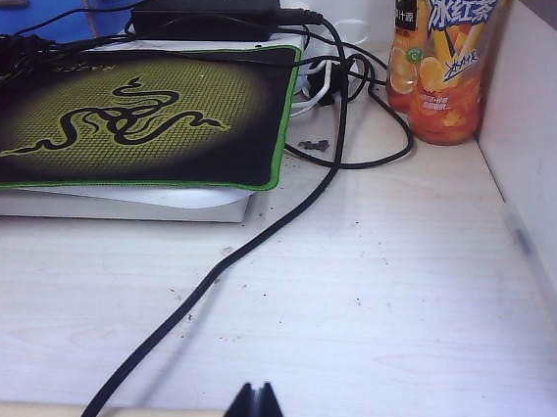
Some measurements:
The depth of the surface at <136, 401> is 0.236m.
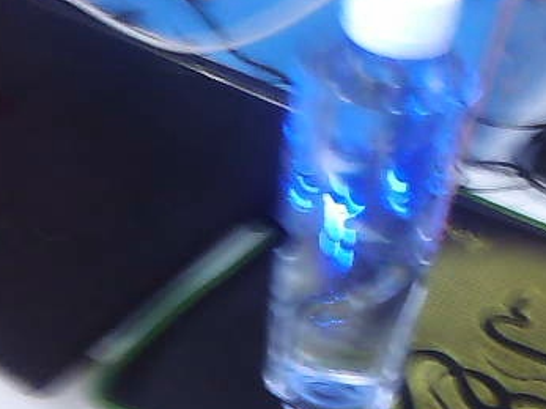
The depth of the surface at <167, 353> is 0.315m.
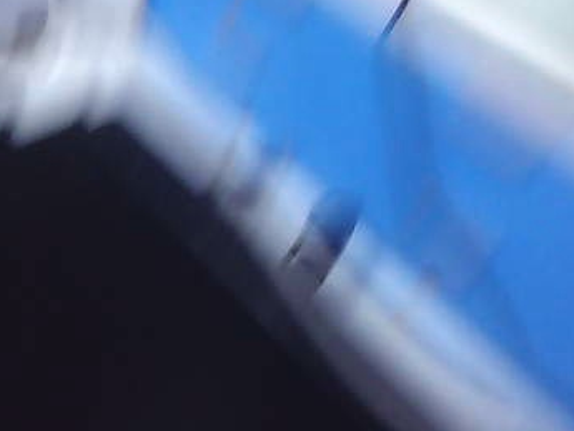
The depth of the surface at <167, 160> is 0.384m.
